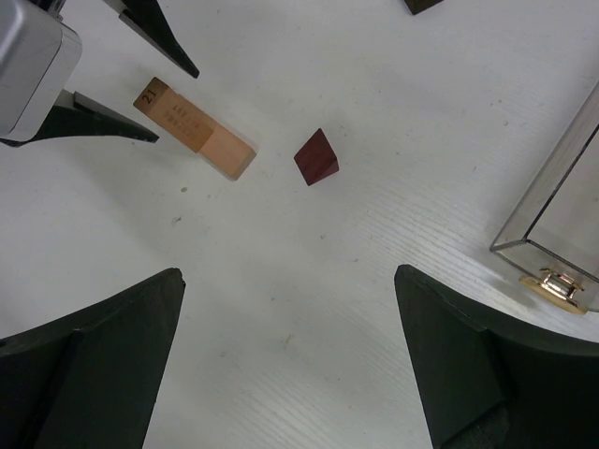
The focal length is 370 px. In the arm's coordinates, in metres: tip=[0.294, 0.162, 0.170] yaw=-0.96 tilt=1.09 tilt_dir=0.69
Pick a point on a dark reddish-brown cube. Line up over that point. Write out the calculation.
Dark reddish-brown cube: at (316, 163)
Going straight down, the gripper lands at: (325, 290)
Offset right in the picture ≈ -0.002 m
Offset up in the picture ≈ 0.098 m
Picture right, in the arm's axes = (cos(yaw), sin(yaw)) = (cos(-0.96), sin(-0.96)) = (0.574, -0.819)
Picture up, in the arm's axes = (-sin(yaw), cos(yaw)) = (0.819, 0.574)
Move = offset right * picture right + offset up * picture up = -0.002 * (0.574, -0.819) + 0.098 * (0.819, 0.574) = (0.079, 0.058) m
New position = tip + move = (0.294, 0.162) + (0.079, 0.058) = (0.373, 0.220) m
Distance to move = sqrt(0.079^2 + 0.058^2) = 0.098 m
Lined up already (within 0.02 m)? 0.098 >= 0.02, so no
